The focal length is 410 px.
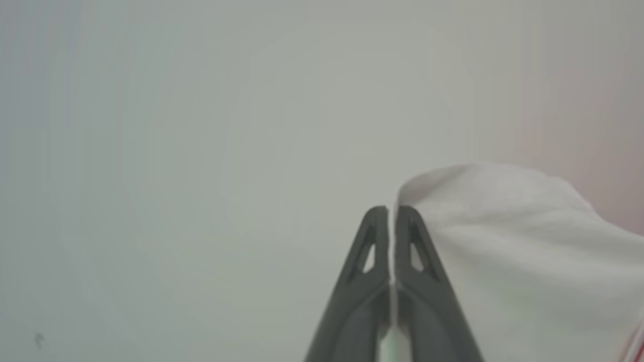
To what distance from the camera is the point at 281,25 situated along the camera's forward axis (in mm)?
265

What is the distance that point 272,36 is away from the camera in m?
0.266

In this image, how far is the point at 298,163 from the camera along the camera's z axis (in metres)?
0.272

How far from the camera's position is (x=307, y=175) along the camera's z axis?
0.889 feet

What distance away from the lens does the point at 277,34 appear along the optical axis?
266mm

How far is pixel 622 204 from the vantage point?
18.7 centimetres
